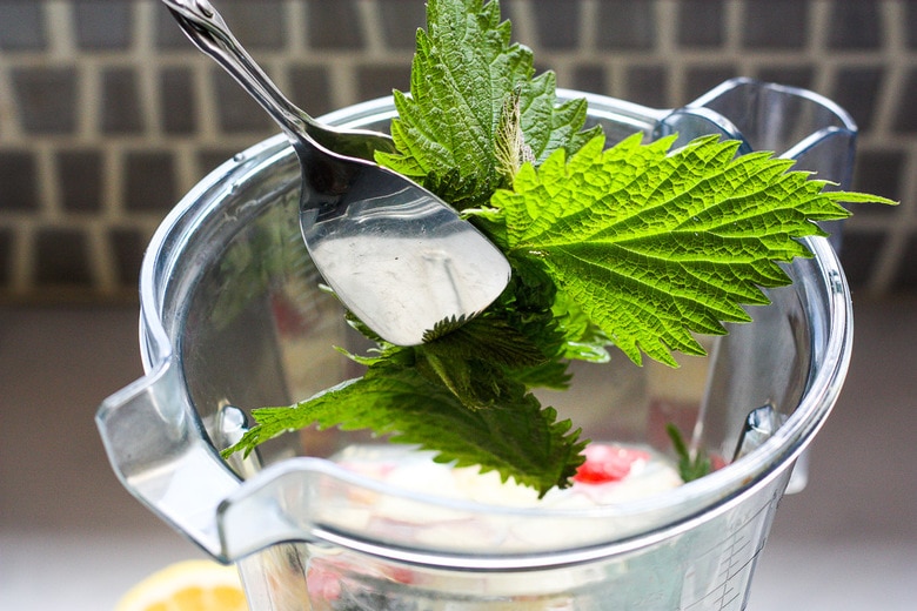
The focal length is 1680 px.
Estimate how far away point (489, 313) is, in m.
0.588
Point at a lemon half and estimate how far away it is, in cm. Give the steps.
Position in the image: (187, 589)
Edges: (119, 601), (241, 584)
Apparent span = √((241 - 119)² + (601 - 584)²) = 123 px
Real span ≈ 5.5 cm
Distance = focal length × real span / apparent span = 1680 × 5.5 / 123 = 75.1 cm
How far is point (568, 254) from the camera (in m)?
0.570
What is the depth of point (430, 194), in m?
0.564
